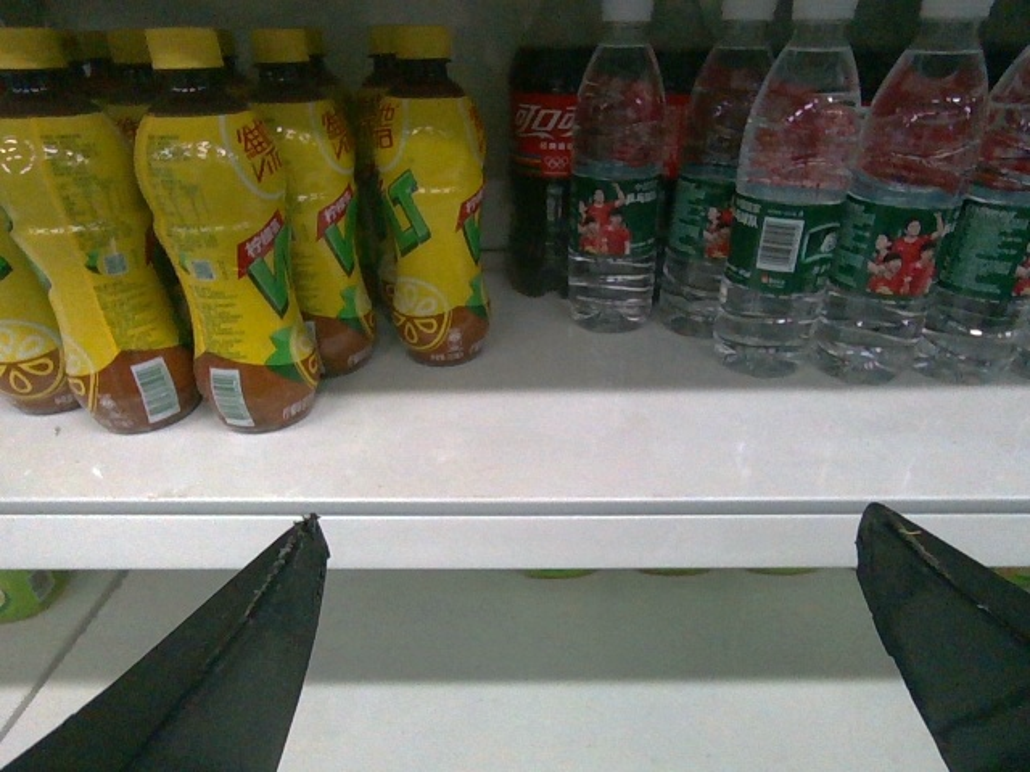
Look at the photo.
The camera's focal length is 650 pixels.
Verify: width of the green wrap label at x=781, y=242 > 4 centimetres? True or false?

True

